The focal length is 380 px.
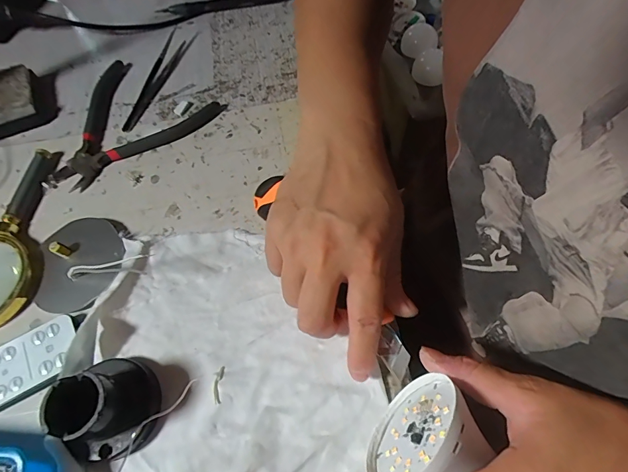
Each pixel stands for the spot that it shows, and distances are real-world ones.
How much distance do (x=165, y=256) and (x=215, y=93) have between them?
17.7 centimetres

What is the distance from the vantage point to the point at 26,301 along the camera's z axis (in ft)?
0.925

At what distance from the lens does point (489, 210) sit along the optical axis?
0.759ft

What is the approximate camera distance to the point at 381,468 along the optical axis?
20.0 centimetres

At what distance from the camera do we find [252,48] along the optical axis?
0.399 meters

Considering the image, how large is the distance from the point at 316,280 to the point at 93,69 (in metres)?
0.363

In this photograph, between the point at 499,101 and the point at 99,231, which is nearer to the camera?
the point at 499,101

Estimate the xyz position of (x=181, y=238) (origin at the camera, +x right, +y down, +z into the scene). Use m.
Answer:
(-0.104, 0.002, 0.297)

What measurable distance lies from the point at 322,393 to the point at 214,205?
168mm

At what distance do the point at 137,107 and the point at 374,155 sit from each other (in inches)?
10.24

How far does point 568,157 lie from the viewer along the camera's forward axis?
0.550 feet

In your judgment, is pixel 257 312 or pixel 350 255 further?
pixel 257 312

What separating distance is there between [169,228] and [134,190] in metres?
0.054

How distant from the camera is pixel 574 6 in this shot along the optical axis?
15.8 cm

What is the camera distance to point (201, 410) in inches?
9.32

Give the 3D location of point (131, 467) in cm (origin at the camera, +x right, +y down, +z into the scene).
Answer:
(-10.9, 13.8, 22.5)

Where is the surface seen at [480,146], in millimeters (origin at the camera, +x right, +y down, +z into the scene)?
(91, -49, 207)

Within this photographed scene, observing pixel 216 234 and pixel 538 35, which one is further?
pixel 216 234

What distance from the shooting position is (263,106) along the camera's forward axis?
1.175ft

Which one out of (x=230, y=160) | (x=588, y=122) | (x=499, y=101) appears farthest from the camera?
(x=230, y=160)

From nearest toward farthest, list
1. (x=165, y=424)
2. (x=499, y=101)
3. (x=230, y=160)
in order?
1. (x=499, y=101)
2. (x=165, y=424)
3. (x=230, y=160)

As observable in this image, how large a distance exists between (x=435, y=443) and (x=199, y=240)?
0.688 ft

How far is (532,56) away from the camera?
17.2cm
